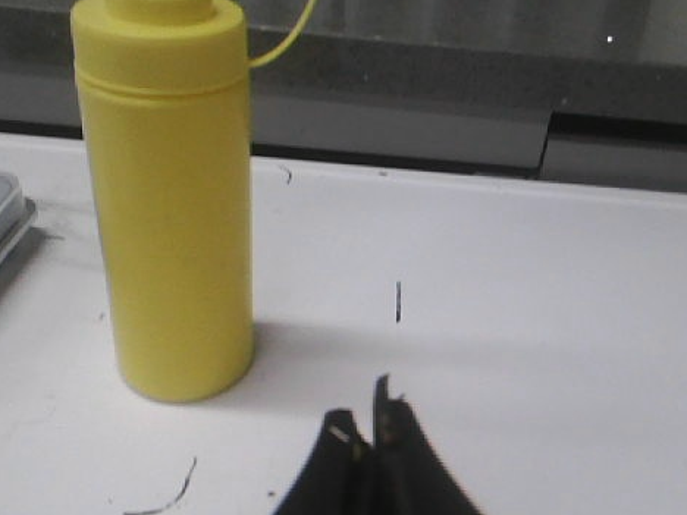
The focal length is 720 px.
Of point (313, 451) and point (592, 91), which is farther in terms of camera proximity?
point (592, 91)

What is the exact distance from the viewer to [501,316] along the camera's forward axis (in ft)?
1.301

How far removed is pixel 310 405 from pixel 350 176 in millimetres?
233

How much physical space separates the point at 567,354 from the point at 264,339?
0.156 metres

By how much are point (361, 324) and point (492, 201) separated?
172 mm

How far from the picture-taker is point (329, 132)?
1.758 feet

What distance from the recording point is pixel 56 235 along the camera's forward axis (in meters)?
0.437

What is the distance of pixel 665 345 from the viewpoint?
38.3 centimetres

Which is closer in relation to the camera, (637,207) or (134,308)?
(134,308)

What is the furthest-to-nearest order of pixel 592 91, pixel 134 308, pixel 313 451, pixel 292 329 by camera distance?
pixel 592 91
pixel 292 329
pixel 134 308
pixel 313 451

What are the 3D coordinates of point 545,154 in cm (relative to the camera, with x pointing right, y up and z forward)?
(15.0, 7.6, 53.5)

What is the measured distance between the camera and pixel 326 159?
548mm

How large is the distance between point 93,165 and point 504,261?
259 mm

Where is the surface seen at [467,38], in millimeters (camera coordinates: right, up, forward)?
(85, 150, 499)

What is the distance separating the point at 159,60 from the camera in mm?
242

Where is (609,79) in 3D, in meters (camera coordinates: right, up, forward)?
(0.179, 0.119, 0.485)

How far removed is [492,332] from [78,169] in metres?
0.307

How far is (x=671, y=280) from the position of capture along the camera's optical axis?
1.429ft

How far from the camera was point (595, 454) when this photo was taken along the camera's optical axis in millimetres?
316

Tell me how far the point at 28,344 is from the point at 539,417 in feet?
0.807

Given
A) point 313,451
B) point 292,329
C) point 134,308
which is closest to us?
point 313,451

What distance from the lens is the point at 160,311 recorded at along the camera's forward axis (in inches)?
11.70

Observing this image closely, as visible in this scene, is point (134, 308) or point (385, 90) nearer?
point (134, 308)
